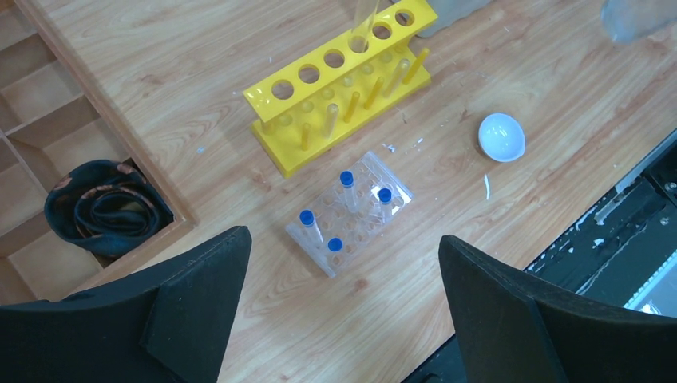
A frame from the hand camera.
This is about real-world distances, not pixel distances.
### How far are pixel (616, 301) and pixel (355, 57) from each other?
0.450 metres

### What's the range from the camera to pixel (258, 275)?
0.390 metres

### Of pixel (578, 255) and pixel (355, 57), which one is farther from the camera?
pixel (578, 255)

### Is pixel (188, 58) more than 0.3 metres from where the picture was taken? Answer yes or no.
yes

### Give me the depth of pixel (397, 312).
0.404 metres

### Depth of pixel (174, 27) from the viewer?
0.429 metres

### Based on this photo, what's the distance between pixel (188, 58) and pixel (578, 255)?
0.561 metres

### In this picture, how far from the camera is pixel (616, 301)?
0.442 metres

